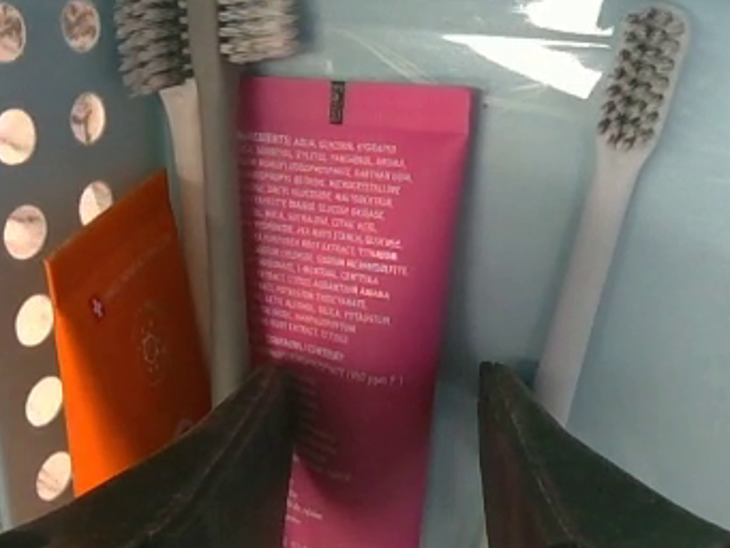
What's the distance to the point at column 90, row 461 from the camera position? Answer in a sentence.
The distance from the camera to the point at column 90, row 461 comes out to 0.131 metres.
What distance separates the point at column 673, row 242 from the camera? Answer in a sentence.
The distance between the lens and the point at column 673, row 242 is 0.132 metres.
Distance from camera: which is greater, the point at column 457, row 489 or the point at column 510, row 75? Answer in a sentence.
As for the point at column 457, row 489 and the point at column 510, row 75, the farther away is the point at column 457, row 489.
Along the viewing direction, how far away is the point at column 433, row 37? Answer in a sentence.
Seen from the camera, the point at column 433, row 37 lies at a depth of 0.134 metres.
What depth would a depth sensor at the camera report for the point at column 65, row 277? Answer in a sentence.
Seen from the camera, the point at column 65, row 277 lies at a depth of 0.125 metres.
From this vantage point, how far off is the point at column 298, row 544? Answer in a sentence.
The distance from the camera to the point at column 298, row 544 comes out to 0.152 metres.
